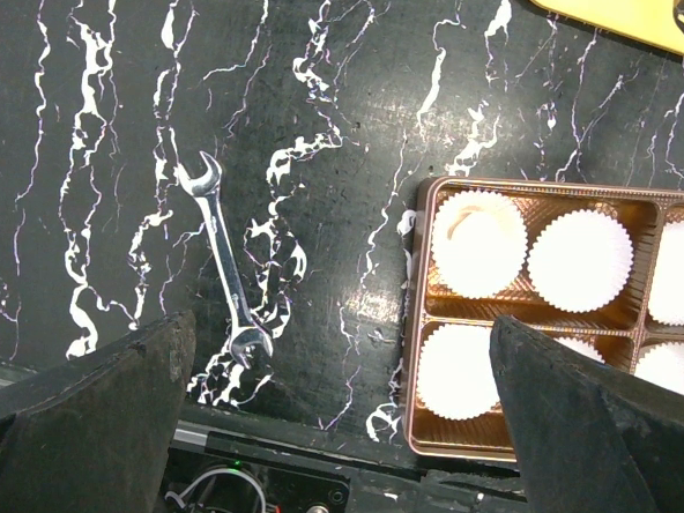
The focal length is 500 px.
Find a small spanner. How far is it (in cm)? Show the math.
Position in the image: (250, 339)
Opposite edges: (200, 176), (253, 353)
Size in the image = sqrt((253 - 200)**2 + (353 - 176)**2) = 185 px
Actual size ~ 14.7 cm
Distance = focal length * actual size / size in the image = 500 * 14.7 / 185 = 39.7 cm
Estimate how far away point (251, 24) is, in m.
0.36
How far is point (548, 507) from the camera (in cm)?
10.6
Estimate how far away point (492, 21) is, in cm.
36.2
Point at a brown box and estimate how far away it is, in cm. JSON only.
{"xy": [617, 327], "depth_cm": 35.7}
